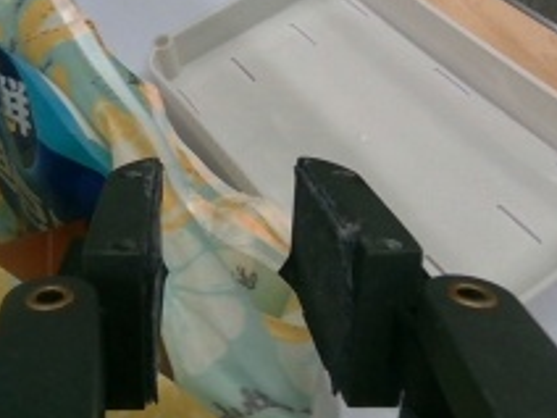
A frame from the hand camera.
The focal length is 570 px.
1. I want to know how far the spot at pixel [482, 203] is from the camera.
40.9 centimetres
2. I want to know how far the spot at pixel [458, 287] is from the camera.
7.7 centimetres
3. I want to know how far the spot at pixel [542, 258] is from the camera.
38.6 centimetres
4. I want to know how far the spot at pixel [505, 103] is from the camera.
44.4 centimetres
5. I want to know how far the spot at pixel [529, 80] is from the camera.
41.7 centimetres
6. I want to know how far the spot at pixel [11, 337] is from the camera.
6.0 centimetres
